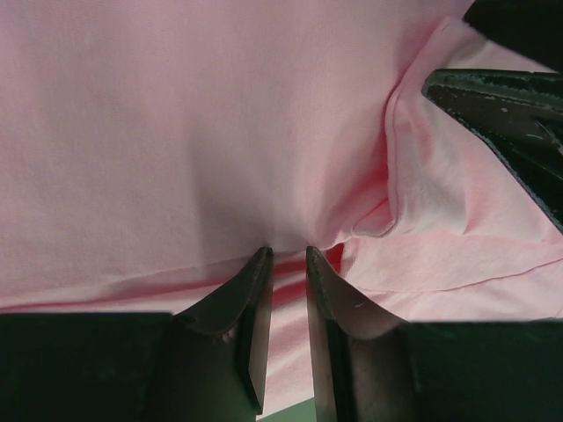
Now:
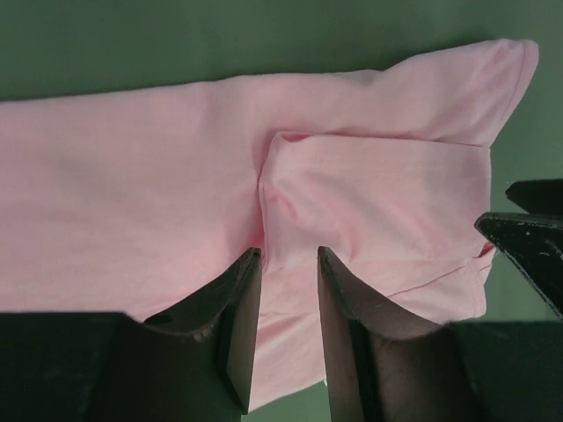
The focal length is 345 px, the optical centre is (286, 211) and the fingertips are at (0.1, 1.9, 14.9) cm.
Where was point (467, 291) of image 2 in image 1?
[560, 287]
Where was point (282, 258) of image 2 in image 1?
[415, 215]
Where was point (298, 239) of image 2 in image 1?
[434, 192]
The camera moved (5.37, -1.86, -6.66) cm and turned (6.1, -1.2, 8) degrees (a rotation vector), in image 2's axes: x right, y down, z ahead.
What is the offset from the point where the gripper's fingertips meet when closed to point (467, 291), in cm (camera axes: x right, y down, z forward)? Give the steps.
In image 1: (560, 287)
Lens distortion: small
Without the rotation = (560, 287) rotated by (-6.1, 1.2, -8) degrees = (590, 287)
Shift in x = 590 - 467 = 123 px
Pixels from centre = 590 - 286 = 304 px
Depth = (focal length * move right - pixels from centre * move ahead) / shift = (345 * 5.37 - 304 * (-6.66)) / 123 = (1852.65 - (-2024.64)) / 123 = 3877.29 / 123 = 31.5 cm
Right of the camera ≈ 16.8 cm
Down from the camera ≈ 7.4 cm
From the fingertips = (right, down, depth) - fingertips = (16.8, 7.4, 31.5) - (0.1, 1.9, 14.9) = (16.7, 5.5, 16.6) cm
Between the fingers? no
